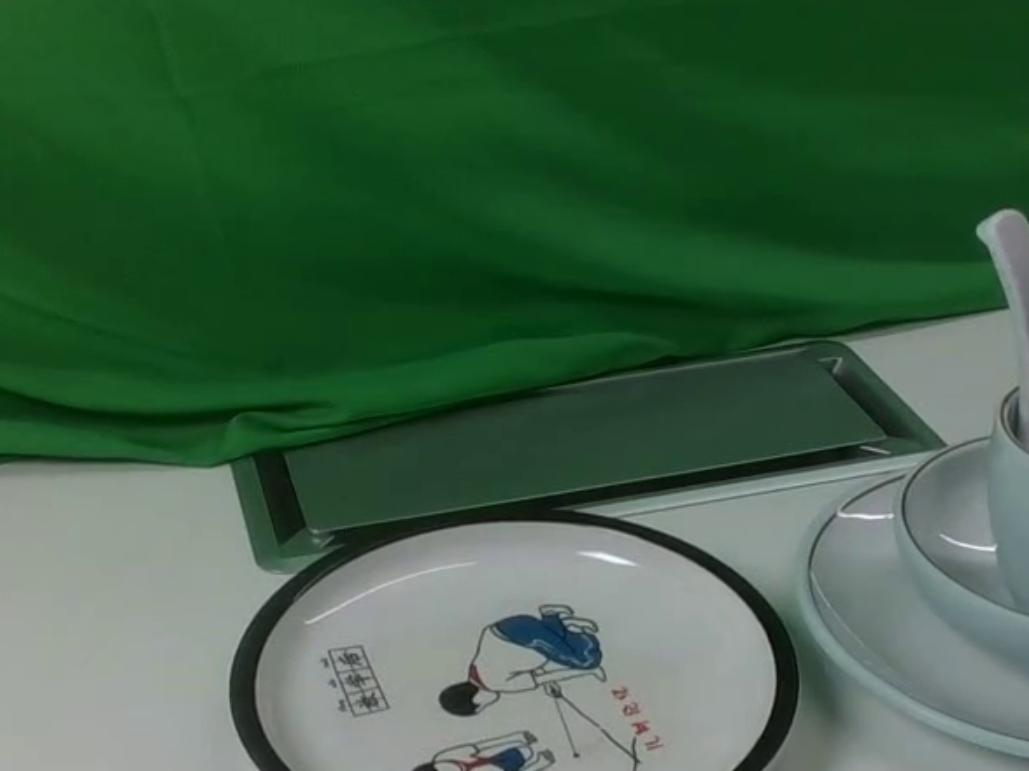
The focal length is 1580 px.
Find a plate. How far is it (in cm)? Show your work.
Location: (516, 679)
Edges: (236, 720), (799, 676)
Size in the image = √((799 - 236)² + (720 - 676)²) = 565 px
True size ≈ 18.6 cm
Distance = focal length × true size / size in the image = 1580 × 18.6 / 565 = 52.0 cm
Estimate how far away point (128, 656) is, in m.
0.576
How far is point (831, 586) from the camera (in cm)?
58.8
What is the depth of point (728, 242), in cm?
73.7
